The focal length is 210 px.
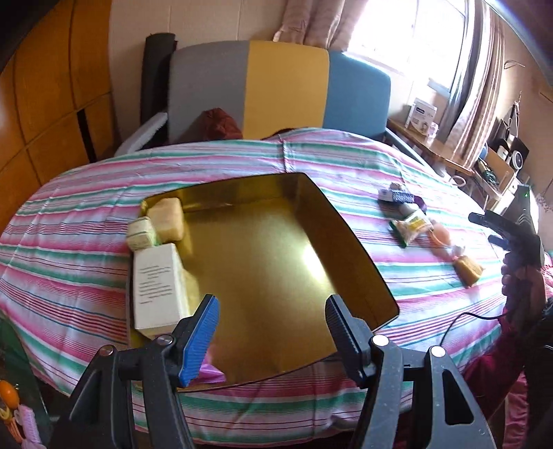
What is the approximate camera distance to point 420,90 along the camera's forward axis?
3.151ft

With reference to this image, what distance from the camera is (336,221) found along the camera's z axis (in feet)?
0.949

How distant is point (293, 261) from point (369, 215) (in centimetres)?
20.7

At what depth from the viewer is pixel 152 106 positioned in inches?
31.61

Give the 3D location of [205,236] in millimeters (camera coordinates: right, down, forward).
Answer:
(-100, -7, 310)

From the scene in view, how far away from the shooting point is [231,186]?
0.333 meters

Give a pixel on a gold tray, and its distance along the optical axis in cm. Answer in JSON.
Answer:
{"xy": [349, 238], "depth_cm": 26.9}

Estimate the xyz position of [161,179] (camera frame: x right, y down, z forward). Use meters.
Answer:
(-0.236, -0.131, 0.399)

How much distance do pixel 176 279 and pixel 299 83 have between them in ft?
3.228

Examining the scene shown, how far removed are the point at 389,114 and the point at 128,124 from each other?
1.771 m

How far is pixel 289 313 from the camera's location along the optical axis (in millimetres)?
244

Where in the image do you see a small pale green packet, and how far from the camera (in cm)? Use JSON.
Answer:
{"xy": [140, 234], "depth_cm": 20.7}

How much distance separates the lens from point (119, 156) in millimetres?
459

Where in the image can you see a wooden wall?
(45,104)

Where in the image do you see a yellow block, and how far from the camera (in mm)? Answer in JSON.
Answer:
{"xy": [168, 218], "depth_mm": 270}

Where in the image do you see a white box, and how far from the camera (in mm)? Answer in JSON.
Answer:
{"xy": [157, 287], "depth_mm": 189}

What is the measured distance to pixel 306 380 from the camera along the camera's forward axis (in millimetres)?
191

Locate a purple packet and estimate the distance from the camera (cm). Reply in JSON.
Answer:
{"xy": [211, 371], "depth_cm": 16.9}

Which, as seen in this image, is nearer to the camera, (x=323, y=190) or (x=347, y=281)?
(x=347, y=281)

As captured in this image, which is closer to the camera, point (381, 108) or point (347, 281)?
point (347, 281)

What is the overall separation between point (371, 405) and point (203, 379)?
0.573ft

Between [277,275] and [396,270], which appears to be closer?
[277,275]

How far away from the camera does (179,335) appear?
0.079 m
